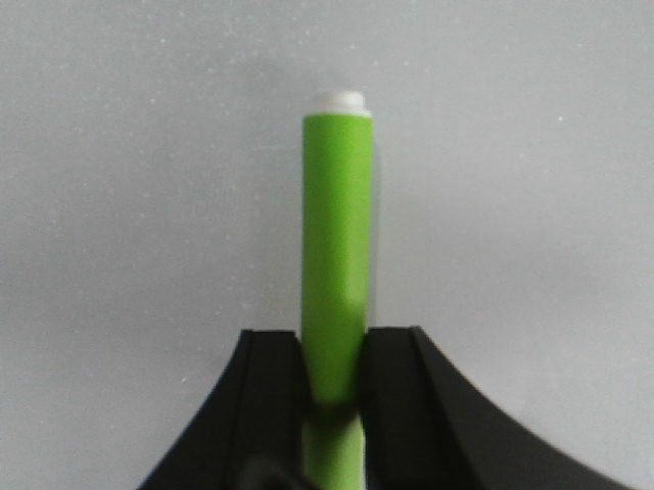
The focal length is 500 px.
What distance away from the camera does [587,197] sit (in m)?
0.14

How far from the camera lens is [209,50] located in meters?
0.13

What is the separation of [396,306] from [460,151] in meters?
0.05

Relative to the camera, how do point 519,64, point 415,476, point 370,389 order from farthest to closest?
point 519,64
point 370,389
point 415,476

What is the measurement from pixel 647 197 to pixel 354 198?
86 millimetres

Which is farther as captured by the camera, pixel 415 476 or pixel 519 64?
pixel 519 64

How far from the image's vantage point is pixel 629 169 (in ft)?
0.44

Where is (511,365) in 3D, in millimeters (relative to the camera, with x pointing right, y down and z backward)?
(53, 38, -143)

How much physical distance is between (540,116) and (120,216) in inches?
4.54

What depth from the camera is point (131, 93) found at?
0.13m

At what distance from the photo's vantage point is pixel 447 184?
0.14 metres

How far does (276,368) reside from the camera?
99 mm

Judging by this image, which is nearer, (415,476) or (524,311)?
(415,476)

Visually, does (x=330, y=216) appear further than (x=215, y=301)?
No

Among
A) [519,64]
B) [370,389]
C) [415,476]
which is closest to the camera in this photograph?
[415,476]

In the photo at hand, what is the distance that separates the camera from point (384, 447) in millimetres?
82

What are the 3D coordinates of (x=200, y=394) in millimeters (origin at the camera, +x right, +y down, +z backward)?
(-35, 47, -146)

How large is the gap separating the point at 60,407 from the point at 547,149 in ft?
0.51

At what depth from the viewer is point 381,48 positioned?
13.1cm

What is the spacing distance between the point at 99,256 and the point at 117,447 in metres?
0.06

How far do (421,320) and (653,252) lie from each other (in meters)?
0.07

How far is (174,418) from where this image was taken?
0.484 feet

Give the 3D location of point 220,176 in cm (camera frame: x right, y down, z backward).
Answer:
(-2.8, -1.5, -13.6)
